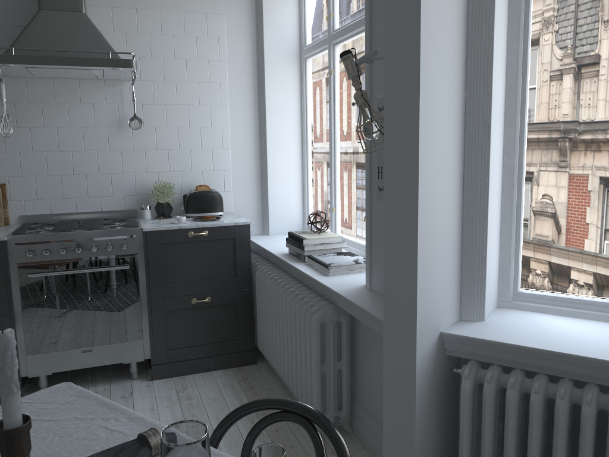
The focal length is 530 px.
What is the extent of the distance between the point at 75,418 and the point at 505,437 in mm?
1388

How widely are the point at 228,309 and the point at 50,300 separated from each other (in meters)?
1.12

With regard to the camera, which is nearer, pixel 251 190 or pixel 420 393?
pixel 420 393

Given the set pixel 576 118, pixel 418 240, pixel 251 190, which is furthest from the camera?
pixel 251 190

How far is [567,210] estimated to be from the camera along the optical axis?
2087 mm

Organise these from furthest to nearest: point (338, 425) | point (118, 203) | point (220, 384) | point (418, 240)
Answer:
point (118, 203) → point (220, 384) → point (338, 425) → point (418, 240)

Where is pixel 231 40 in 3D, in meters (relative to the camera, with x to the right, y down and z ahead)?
(-0.56, -1.44, 4.04)

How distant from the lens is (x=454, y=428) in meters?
2.14

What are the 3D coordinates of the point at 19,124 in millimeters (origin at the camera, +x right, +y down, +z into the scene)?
(-1957, -712, 3620)

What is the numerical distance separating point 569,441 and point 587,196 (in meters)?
0.91

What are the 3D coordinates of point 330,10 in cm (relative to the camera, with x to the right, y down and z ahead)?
(18, -147, 356)

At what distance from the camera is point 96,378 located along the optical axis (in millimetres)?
3595

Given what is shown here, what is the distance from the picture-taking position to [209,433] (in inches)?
113

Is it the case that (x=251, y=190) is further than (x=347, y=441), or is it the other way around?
(x=251, y=190)

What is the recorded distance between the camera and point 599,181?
6.61 ft

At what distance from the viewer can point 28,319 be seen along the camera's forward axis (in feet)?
10.6

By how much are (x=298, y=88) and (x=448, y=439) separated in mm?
2917

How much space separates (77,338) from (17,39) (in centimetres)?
187

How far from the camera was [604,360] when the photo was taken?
167cm

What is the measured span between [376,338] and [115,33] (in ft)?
9.29

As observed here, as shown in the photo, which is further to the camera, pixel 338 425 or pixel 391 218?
pixel 338 425

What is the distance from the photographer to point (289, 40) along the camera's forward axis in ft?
13.5

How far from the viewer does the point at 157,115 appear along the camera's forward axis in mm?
3921
